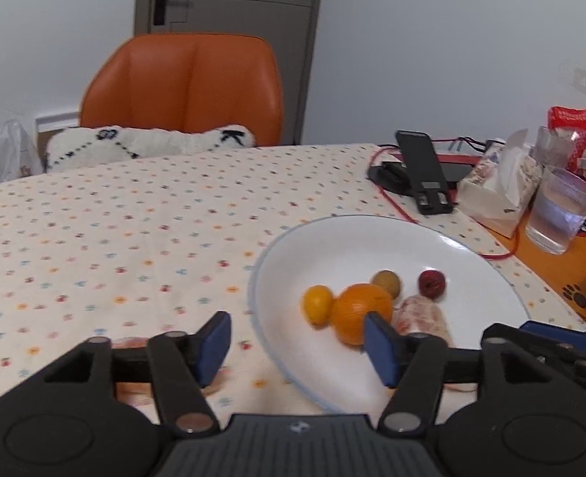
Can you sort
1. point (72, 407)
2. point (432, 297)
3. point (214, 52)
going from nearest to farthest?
point (72, 407)
point (432, 297)
point (214, 52)

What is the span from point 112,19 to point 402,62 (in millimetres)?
1230

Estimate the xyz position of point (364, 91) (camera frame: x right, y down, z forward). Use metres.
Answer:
(0.293, -0.602, 1.344)

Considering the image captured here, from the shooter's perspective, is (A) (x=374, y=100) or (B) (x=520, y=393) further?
(A) (x=374, y=100)

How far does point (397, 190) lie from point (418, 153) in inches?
2.24

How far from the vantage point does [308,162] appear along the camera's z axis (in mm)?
499

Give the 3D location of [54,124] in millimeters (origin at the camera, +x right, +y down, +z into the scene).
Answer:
(-1092, -516, 1286)

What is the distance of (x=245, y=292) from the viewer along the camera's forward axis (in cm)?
27.2

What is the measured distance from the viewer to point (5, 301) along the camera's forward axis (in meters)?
0.217

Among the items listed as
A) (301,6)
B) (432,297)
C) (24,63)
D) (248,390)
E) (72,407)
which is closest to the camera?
(72,407)

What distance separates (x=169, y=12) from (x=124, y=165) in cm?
126.5

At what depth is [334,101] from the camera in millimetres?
1557

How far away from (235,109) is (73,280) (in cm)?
56.1

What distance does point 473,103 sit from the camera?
0.891 meters

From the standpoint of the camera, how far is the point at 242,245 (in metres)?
0.320

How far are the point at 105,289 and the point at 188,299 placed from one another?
0.230 ft

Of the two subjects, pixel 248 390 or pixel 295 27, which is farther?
pixel 295 27

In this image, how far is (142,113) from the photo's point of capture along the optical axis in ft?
2.394

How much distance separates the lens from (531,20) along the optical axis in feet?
2.068

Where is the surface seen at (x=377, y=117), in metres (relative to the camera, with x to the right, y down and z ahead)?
(0.331, -0.472, 1.309)

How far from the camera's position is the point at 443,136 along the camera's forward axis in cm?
103.1

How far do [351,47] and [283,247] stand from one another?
4.584 feet

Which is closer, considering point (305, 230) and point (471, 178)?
point (305, 230)
